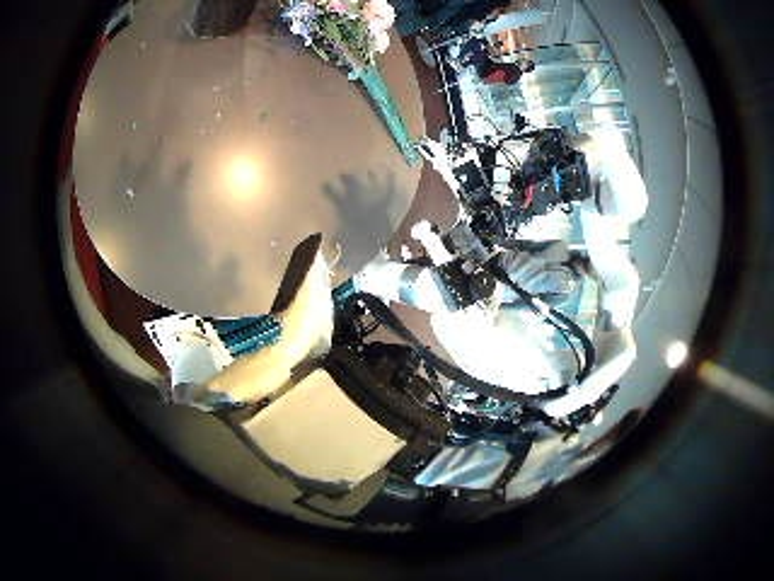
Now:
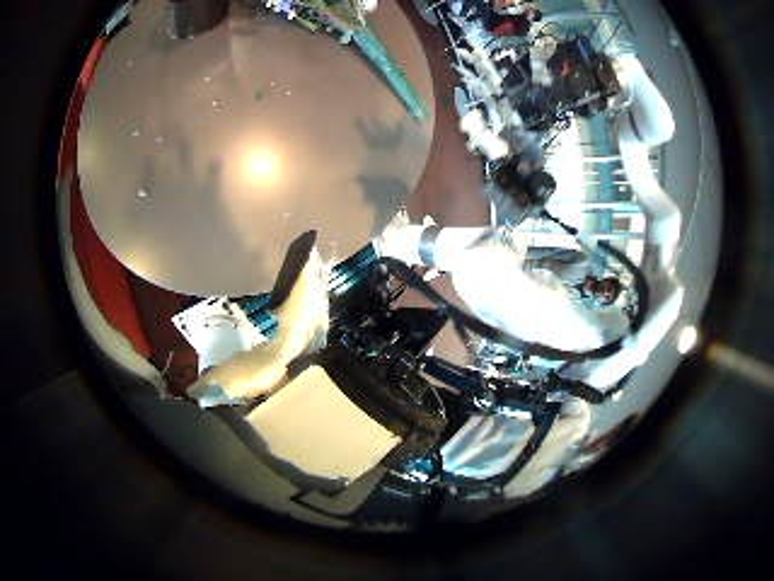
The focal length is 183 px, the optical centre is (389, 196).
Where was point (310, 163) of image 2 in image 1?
[303, 193]
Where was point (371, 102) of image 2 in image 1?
[367, 141]
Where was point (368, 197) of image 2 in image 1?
[352, 235]
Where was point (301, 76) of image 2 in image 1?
[306, 105]
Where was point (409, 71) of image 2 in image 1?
[406, 113]
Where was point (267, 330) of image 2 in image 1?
[237, 352]
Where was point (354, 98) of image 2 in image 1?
[353, 134]
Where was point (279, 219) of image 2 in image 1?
[265, 245]
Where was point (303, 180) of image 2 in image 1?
[294, 209]
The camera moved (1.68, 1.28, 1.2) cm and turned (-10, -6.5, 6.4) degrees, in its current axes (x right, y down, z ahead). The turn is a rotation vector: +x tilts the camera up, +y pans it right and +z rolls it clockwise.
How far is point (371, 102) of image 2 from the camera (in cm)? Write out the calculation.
Match in image 1: (367, 141)
Lens distortion: small
Corrected for the turn = (367, 141) rotated by (10, 6.5, -6.4) degrees = (379, 106)
Disparity in x = 379 - 371 = 8 px, too small to triangulate
Depth by eye ≈ 36.1 cm
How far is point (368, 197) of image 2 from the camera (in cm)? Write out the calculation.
Match in image 1: (352, 235)
Lens distortion: small
Corrected for the turn = (352, 235) rotated by (10, 6.5, -6.4) degrees = (376, 205)
Disparity in x = 376 - 368 = 8 px, too small to triangulate
Depth by eye ≈ 35.1 cm
